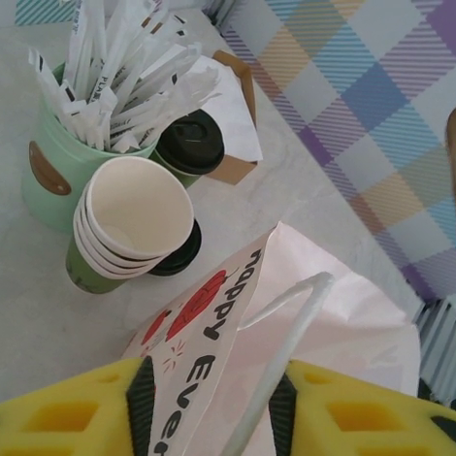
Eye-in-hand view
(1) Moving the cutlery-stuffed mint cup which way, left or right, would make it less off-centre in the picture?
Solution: right
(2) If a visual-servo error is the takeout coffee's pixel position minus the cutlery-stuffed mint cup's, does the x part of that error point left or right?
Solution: right
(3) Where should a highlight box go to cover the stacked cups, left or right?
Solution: left
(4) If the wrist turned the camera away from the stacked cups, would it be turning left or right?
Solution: right
